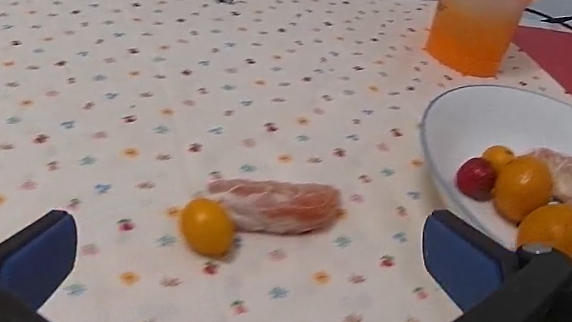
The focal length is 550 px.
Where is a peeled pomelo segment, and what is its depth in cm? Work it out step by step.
Pixel: (255, 204)
Edge pixels: (271, 233), (275, 181)
Size in pixels = √((275 − 271)² + (233 − 181)²) = 52 px
Real size ≈ 2.5 cm
Distance = focal length × real size ÷ size in pixels = 550 × 2.5 ÷ 52 = 26.4 cm
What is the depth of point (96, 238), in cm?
24.2
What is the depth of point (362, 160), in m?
0.335
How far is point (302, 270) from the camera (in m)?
0.250
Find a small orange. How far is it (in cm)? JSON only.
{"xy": [562, 227], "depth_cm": 24.2}
